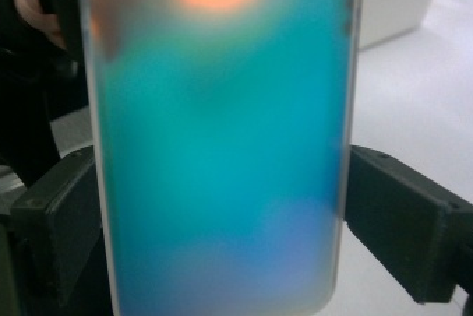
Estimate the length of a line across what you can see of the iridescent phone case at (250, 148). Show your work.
True size ~ 6.6 cm
Opposite edges: (96, 148), (348, 148)
Size in pixels = 348 - 96 = 252 px
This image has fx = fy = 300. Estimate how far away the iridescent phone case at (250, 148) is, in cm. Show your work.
Depth = focal length * true size / size in pixels = 300 * 6.6 / 252 = 7.9 cm
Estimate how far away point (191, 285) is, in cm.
7.7
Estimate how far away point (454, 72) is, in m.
0.296
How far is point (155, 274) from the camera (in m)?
0.077
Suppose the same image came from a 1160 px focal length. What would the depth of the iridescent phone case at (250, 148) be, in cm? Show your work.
Depth = focal length * true size / size in pixels = 1160 * 6.6 / 252 = 30.4 cm
